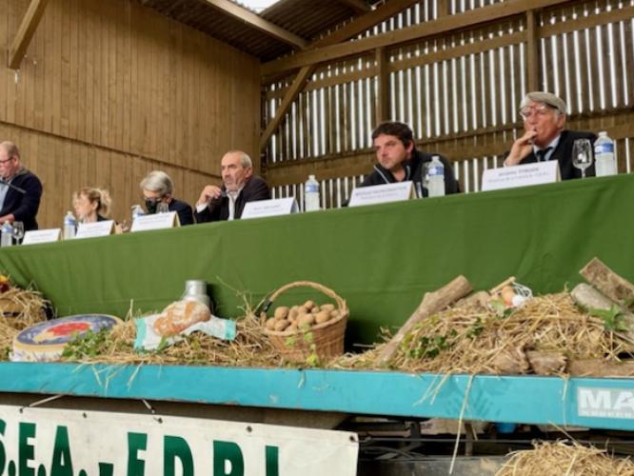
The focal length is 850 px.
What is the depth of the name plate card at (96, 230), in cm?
402.3
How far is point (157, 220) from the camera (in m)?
3.760
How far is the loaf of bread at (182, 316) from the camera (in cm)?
290.6
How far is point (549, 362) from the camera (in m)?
2.014
